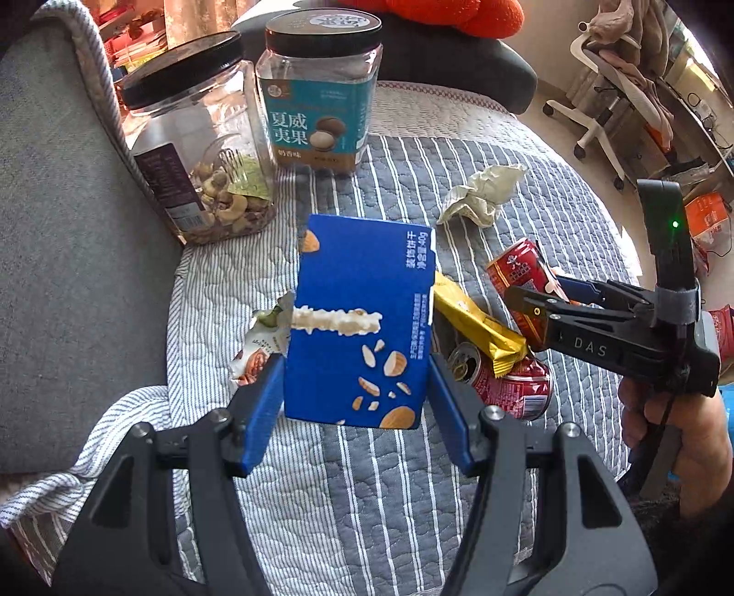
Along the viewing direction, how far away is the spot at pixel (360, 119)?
That's 204mm.

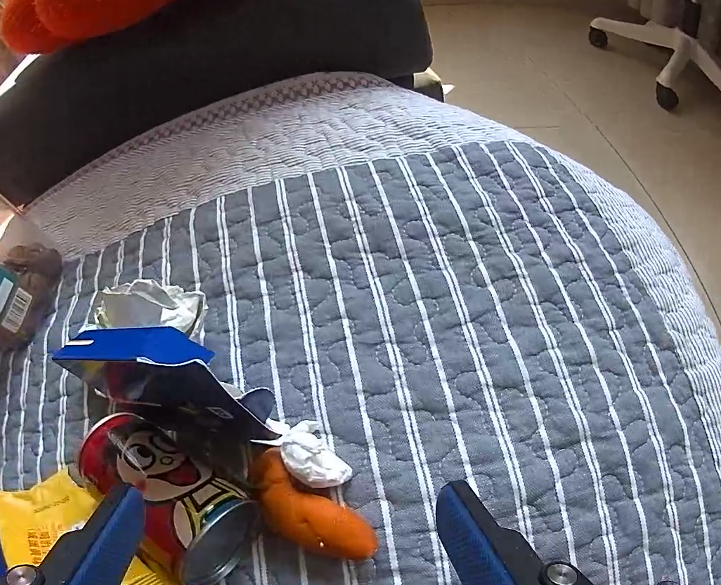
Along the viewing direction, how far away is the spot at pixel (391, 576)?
That's 163mm.

